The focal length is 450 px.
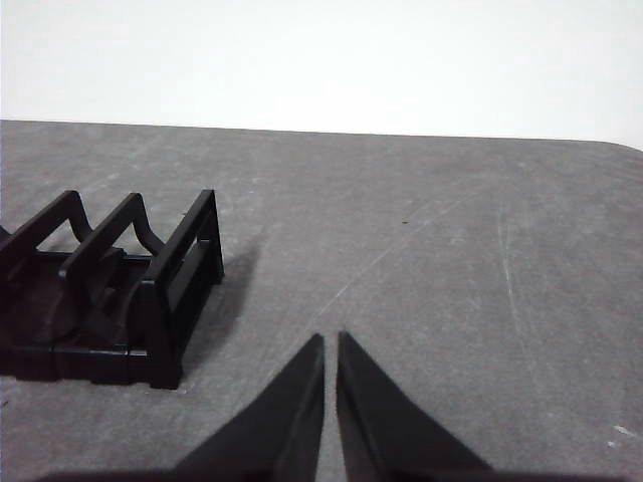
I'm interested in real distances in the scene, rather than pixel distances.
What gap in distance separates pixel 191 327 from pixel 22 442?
110 millimetres

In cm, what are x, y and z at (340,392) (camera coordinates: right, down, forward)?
(0.2, 3.6, 10.6)

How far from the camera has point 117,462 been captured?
232 mm

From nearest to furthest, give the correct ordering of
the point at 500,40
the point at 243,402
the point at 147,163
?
the point at 243,402 → the point at 147,163 → the point at 500,40

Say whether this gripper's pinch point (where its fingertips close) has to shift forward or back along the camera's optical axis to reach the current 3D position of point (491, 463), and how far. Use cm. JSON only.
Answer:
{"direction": "forward", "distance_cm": 11.4}

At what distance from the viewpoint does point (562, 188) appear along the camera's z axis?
0.55 m

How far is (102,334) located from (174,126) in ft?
1.76

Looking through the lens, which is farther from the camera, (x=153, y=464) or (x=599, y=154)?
(x=599, y=154)

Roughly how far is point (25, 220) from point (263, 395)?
1.518 ft

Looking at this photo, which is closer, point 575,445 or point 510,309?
point 575,445

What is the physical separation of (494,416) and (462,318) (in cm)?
8.6

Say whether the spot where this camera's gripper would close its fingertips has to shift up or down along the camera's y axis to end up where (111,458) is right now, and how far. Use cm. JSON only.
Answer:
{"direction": "down", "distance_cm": 8.3}

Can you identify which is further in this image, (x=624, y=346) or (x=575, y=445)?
(x=624, y=346)

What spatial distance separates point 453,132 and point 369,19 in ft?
0.70

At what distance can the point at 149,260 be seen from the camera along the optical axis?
0.36 m

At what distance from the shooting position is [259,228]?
447 millimetres

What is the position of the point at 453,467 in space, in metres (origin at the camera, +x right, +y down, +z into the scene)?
(0.018, 0.033, 0.065)

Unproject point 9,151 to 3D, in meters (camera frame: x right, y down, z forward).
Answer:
(-0.430, -0.119, 0.610)

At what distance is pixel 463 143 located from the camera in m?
0.70

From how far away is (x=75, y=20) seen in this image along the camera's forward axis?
26.05 inches

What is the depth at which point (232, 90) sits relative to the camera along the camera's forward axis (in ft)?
2.31

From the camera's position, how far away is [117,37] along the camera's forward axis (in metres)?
0.67

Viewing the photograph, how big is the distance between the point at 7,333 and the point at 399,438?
28.7cm

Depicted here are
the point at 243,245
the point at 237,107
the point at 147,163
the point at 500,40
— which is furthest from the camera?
the point at 237,107

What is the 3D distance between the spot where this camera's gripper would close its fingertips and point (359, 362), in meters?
0.02

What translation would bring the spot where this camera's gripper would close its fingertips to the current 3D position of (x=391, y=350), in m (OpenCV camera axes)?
(0.041, 0.045, 0.182)

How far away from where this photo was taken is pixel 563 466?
0.24 meters
